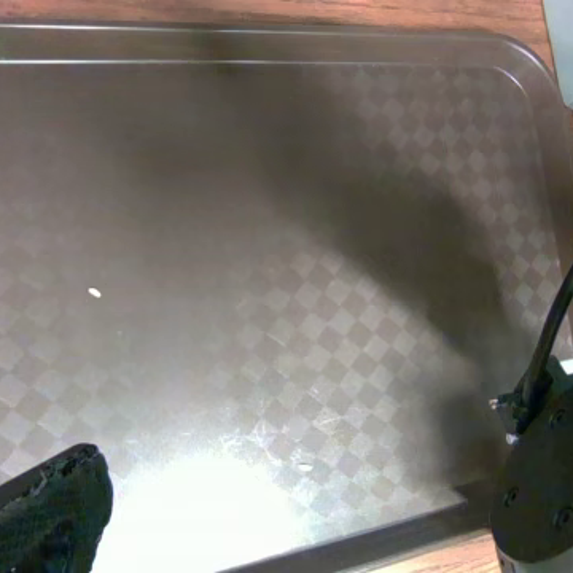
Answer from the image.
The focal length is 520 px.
- Is the stray white grain @ (96, 292) to your left, gripper-wise?
- Yes
- Is the brown tray @ (182, 239) to your left, gripper-wise?
- Yes
- Measured only along the gripper's pointing direction, how far away from the fingertips is the brown tray @ (182, 239) in cm? No need to be exact.
- 18 centimeters
- From the fingertips, how far forward (along the gripper axis) is the stray white grain @ (96, 292) in cm? No need to be exact.
- 16 centimeters
